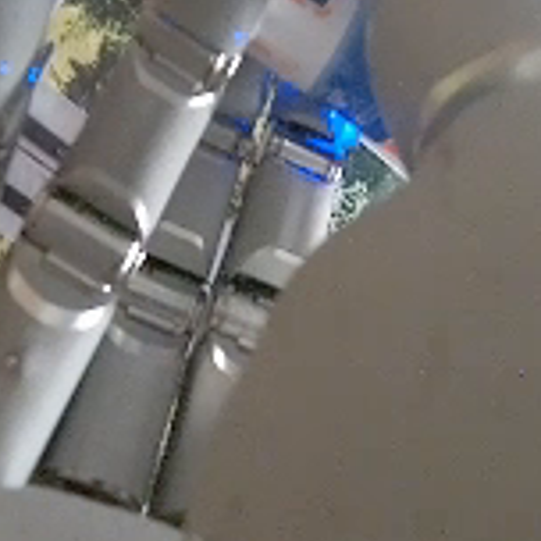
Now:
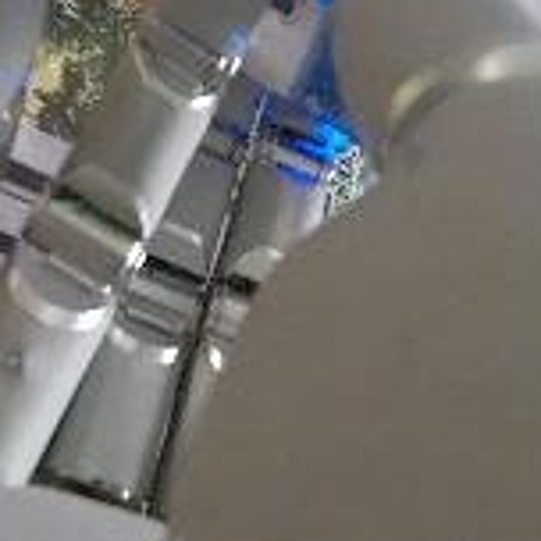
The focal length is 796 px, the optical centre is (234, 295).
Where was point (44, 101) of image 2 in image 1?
[77, 72]
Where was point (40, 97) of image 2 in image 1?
[75, 68]
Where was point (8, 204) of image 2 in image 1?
[23, 162]
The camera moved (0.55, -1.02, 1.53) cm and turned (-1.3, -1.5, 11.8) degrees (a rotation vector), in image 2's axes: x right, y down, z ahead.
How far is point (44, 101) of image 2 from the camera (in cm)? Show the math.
Match in image 1: (77, 72)
Lens distortion: small, but non-square pixels can throw off triangulation
Depth by eye: about 53.6 cm
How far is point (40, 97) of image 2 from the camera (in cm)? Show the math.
Match in image 1: (75, 68)
Lens distortion: small, but non-square pixels can throw off triangulation
Depth by eye: about 53.5 cm
